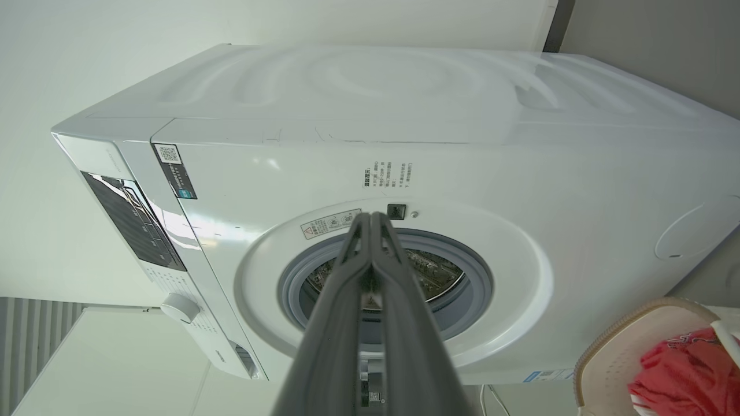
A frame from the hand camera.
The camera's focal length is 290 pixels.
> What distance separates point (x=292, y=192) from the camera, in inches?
I'd estimate 12.0in.
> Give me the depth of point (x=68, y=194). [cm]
Its depth is about 90.5cm.
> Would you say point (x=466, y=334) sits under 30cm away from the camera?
no
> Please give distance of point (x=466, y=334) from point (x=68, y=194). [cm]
Around 126.2cm, point to point.
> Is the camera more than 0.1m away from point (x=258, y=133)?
yes
